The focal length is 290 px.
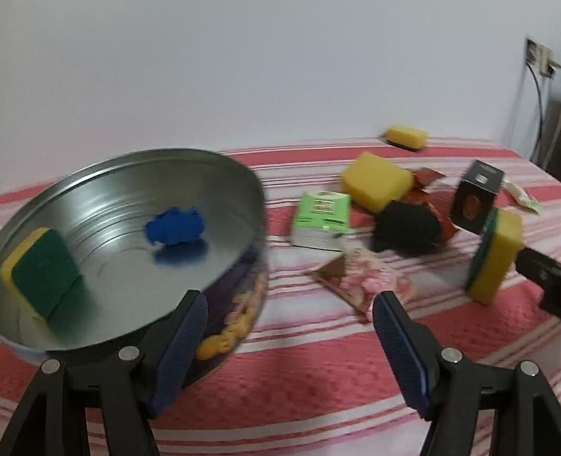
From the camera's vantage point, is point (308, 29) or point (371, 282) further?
point (308, 29)

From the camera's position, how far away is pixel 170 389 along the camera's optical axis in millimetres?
71

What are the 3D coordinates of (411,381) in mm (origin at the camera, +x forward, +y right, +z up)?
(72, 38, -45)

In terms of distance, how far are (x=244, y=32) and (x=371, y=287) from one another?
36.5 cm

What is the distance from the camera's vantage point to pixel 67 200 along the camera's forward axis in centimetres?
25.0

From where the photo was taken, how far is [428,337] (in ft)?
0.264

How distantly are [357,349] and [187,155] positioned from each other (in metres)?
0.227

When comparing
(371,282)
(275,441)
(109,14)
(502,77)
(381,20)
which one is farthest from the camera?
(502,77)

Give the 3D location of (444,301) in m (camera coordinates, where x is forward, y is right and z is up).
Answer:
(0.200, 0.127, -0.059)

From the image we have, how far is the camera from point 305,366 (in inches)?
6.51

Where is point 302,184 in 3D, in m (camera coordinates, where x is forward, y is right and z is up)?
(0.349, 0.027, 0.052)

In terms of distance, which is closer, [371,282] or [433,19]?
[371,282]

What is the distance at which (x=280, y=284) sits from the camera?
22.2 cm

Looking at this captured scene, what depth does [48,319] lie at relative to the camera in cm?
17.7

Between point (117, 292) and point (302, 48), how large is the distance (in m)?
0.394

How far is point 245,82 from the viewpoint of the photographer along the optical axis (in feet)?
1.280

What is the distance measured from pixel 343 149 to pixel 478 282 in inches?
12.11

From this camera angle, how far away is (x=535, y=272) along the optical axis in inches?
5.14

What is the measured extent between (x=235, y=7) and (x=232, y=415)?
1.458 feet

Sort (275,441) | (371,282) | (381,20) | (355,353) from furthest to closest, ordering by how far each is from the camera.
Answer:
(381,20) > (371,282) > (355,353) > (275,441)

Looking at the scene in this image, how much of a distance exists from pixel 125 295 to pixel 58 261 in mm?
66

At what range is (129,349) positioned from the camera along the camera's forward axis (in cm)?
7.3
